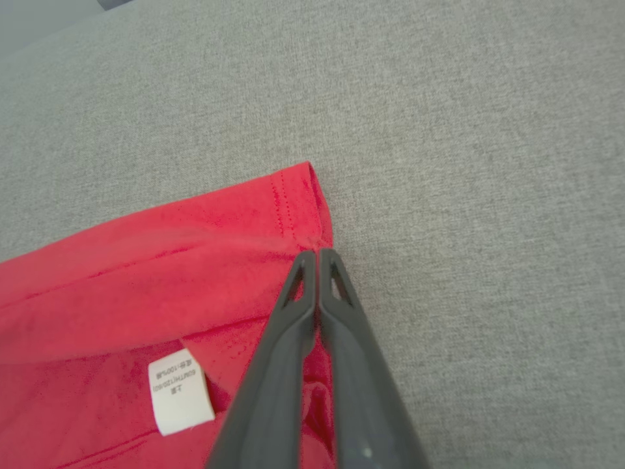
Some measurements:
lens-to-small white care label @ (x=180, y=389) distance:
13cm
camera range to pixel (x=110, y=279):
14cm
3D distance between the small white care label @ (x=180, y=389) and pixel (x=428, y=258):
12cm
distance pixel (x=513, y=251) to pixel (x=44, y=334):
21cm
